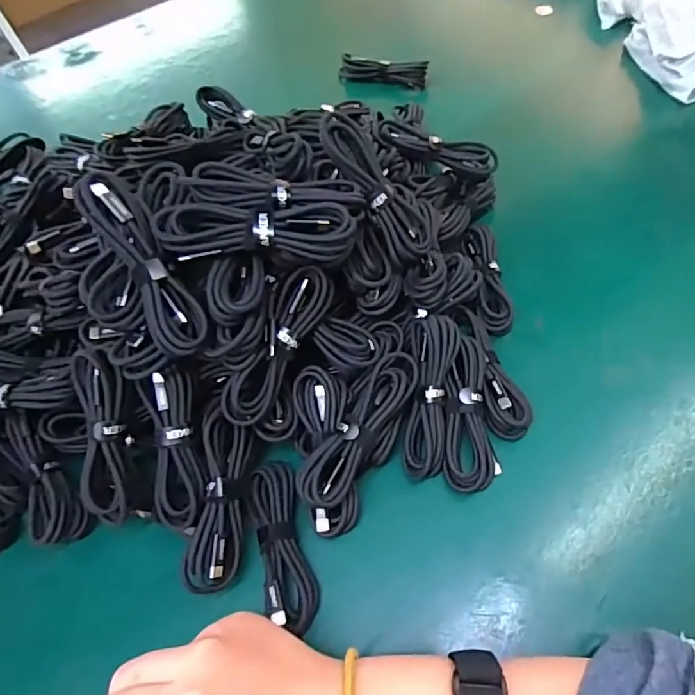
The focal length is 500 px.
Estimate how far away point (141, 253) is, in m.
0.288
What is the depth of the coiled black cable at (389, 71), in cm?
62.4
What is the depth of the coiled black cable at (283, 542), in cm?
33.2
